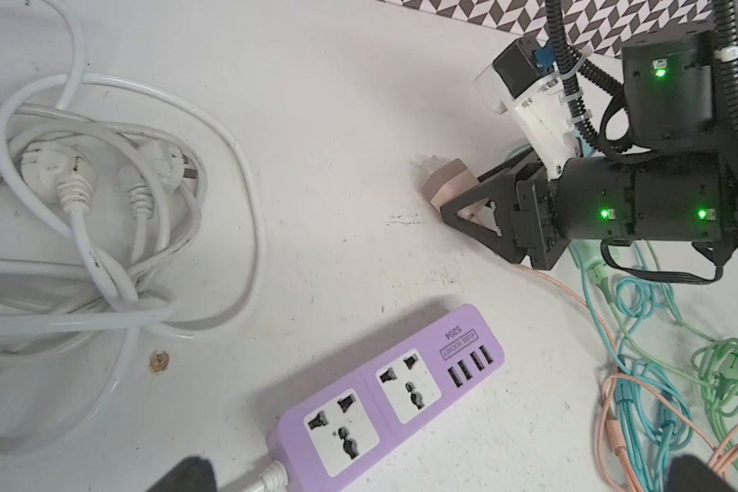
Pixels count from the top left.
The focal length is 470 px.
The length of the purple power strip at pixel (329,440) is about 160 millimetres.
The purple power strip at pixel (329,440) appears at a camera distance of 262 millimetres.
